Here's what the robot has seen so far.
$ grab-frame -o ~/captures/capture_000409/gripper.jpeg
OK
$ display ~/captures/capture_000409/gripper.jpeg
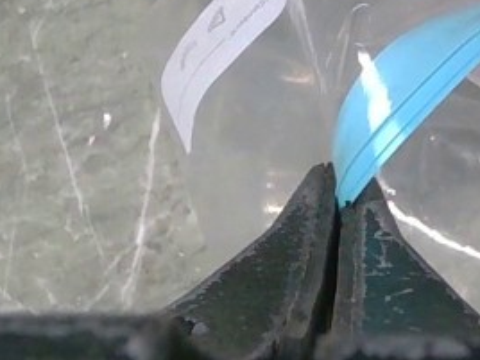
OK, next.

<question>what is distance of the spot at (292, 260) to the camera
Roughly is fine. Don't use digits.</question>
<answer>Ten centimetres.</answer>
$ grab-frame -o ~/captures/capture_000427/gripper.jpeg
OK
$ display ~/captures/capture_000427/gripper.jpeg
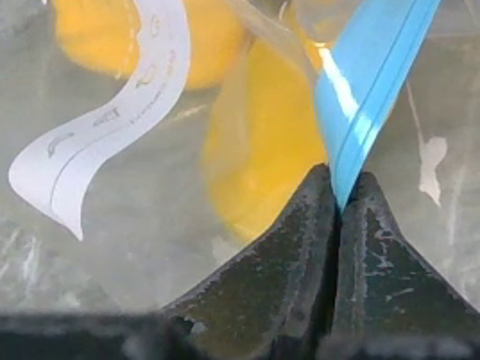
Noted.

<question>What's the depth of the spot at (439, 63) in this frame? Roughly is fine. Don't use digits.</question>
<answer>Thirty-six centimetres.</answer>
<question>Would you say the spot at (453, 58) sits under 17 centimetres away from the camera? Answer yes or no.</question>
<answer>No.</answer>
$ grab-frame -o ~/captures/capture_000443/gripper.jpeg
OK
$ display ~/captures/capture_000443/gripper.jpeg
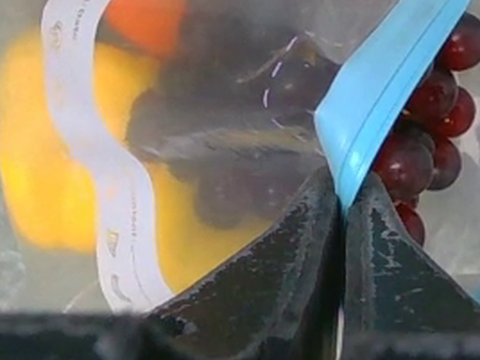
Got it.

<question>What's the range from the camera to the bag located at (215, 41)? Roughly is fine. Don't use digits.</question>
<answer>Twenty-nine centimetres.</answer>
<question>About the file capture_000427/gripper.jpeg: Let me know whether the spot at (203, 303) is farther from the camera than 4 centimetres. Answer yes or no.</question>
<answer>Yes.</answer>
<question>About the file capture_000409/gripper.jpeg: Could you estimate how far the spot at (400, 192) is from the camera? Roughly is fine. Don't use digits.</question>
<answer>Thirty-seven centimetres.</answer>
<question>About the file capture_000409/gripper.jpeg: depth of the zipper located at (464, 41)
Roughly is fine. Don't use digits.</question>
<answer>Thirteen centimetres.</answer>
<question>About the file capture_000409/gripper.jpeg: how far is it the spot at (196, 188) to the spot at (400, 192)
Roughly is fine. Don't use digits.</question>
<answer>Ten centimetres.</answer>
